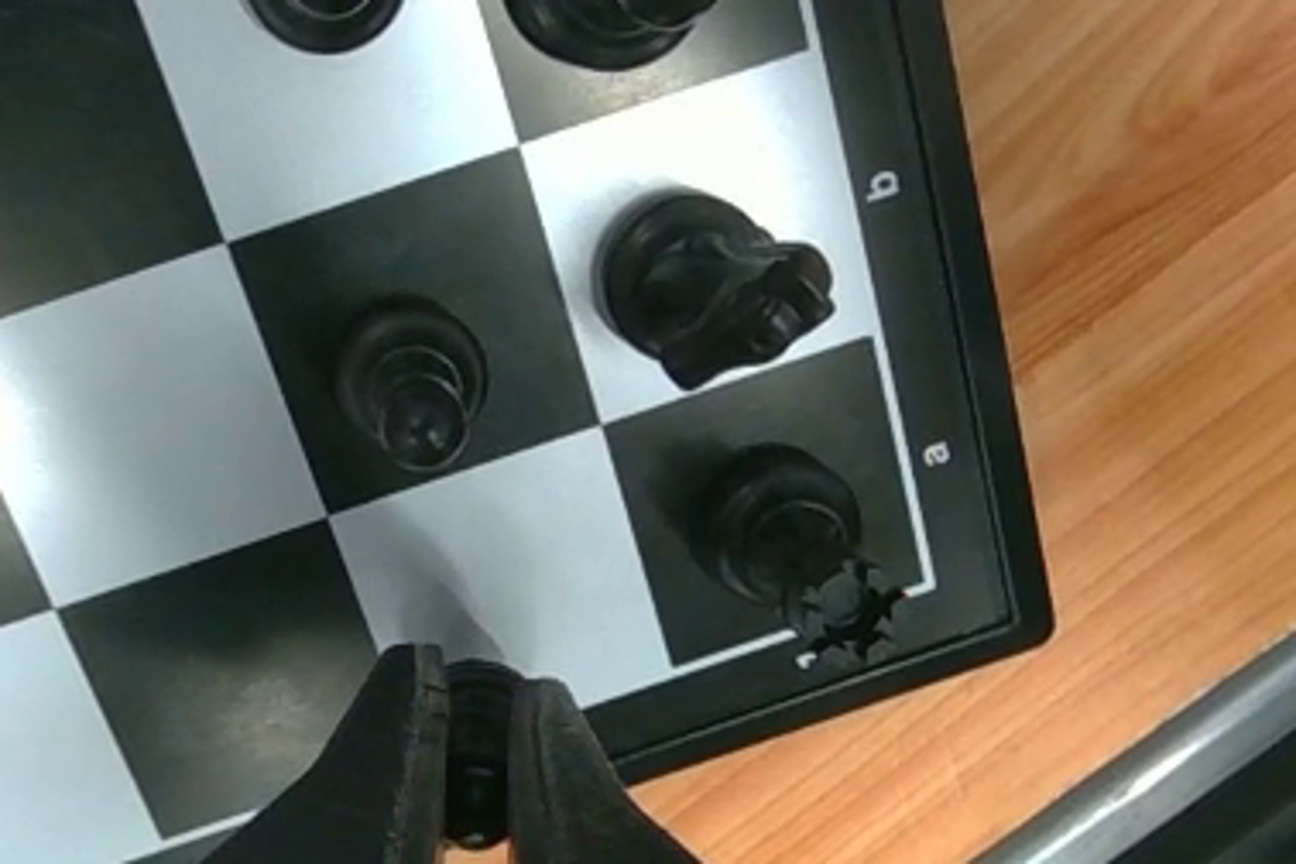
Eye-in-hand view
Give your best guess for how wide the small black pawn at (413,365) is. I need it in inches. 0.6
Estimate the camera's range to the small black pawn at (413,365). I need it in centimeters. 15.1
